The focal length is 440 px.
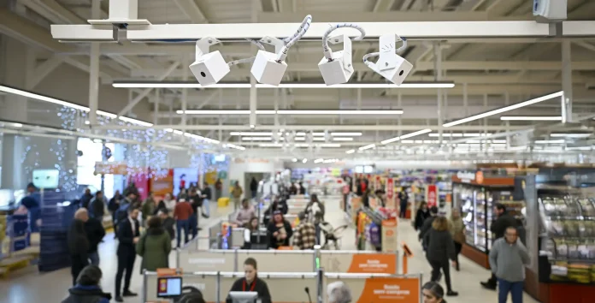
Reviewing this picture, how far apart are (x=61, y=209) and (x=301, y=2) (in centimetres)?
717

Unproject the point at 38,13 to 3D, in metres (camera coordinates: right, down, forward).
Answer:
(-4.17, -2.22, 7.15)

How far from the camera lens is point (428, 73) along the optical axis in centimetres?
1138

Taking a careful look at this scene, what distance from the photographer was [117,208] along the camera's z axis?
13.5 m

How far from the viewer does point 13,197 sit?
959 cm

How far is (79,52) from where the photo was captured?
685 cm

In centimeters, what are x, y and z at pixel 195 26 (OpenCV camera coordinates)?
(-65, -79, 282)

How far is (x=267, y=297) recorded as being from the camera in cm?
455

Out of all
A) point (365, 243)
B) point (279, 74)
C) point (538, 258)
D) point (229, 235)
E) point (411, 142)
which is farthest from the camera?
point (411, 142)

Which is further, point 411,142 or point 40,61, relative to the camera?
point 411,142

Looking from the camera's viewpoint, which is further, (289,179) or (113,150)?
(289,179)

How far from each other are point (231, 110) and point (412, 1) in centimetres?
350

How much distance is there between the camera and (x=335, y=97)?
13.6 metres

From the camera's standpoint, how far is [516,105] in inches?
269

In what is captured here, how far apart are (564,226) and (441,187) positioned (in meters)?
15.3

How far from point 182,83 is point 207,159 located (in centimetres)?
1965

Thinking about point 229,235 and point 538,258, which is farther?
point 229,235

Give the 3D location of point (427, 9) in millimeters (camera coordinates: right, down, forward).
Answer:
(2108, -2287, 7188)

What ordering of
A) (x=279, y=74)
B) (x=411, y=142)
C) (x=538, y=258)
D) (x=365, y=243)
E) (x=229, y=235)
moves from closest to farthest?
(x=279, y=74), (x=538, y=258), (x=229, y=235), (x=365, y=243), (x=411, y=142)

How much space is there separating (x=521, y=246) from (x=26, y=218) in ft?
31.4

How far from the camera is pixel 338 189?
3225 centimetres

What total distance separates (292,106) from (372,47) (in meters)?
6.80

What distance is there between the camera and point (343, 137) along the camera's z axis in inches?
707
